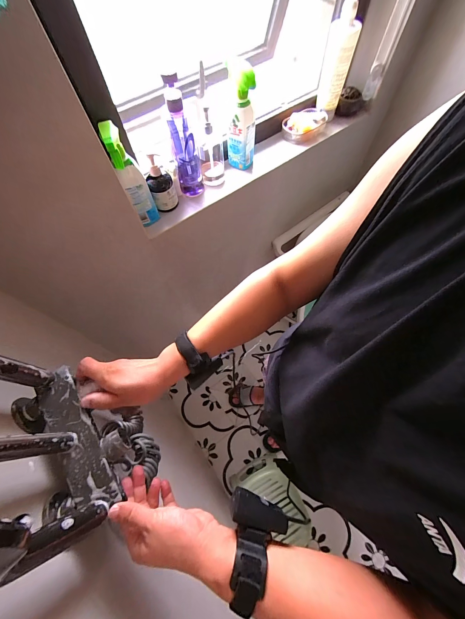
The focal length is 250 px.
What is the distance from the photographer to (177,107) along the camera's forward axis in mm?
524

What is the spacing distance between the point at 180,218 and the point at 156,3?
1.484 ft

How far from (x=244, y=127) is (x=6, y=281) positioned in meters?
0.66

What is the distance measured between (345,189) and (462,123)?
1.02 metres

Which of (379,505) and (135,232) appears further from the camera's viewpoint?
(135,232)

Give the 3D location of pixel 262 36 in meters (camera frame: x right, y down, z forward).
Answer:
(0.098, -0.903, 0.824)

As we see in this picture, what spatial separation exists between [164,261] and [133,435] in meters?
0.50

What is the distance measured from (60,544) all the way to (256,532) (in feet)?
0.67

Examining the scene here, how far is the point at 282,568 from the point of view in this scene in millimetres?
276

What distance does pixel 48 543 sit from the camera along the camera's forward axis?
0.22 m

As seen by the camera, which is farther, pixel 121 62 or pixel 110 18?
pixel 121 62

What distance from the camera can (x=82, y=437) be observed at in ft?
1.13

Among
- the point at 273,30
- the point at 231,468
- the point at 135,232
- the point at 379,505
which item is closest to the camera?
the point at 379,505

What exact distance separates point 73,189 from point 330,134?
30.73 inches

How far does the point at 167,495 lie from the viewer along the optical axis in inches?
14.65

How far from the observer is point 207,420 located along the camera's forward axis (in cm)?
136.4

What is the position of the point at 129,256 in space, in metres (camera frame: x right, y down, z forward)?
(-0.286, -0.148, 0.692)

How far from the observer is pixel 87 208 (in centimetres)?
52.5

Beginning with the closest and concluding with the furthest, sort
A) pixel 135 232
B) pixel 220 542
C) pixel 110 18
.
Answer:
pixel 220 542 < pixel 135 232 < pixel 110 18

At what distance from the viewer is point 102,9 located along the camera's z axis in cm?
68.4

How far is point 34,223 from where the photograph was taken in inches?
19.51

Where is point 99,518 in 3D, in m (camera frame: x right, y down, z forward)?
(-0.153, 0.241, 0.288)
